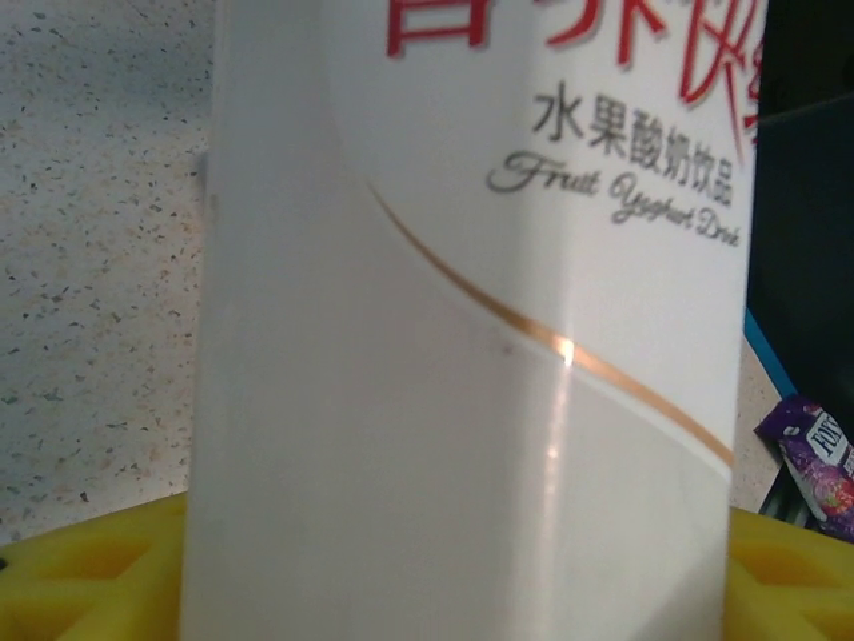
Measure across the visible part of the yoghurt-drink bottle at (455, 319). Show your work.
Real size ≈ 5.5 cm
Endpoints: (203, 304), (741, 336)
Size in the image = √((741 − 203)² + (336 − 304)²) = 539 px
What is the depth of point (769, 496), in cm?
43.3
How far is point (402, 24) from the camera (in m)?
0.042
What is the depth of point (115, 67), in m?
0.248
